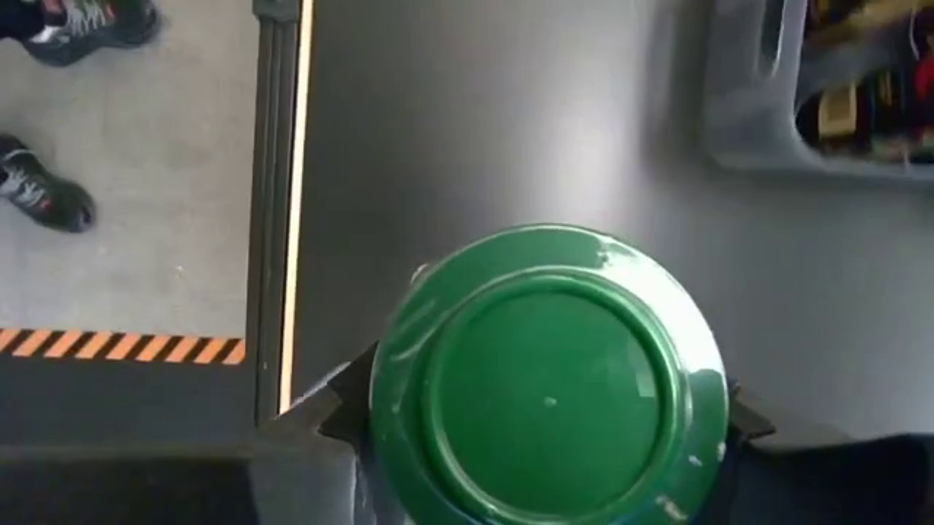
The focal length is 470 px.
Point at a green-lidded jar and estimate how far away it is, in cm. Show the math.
Pixel: (549, 393)
Edges: (374, 374), (723, 374)
Size in the image = 723 - 374 = 349 px
Real size ≈ 4.9 cm
Distance from the camera = focal length * real size / size in the image = 470 * 4.9 / 349 = 6.6 cm
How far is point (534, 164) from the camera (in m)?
0.276
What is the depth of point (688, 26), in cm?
26.7
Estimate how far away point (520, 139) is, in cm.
27.3
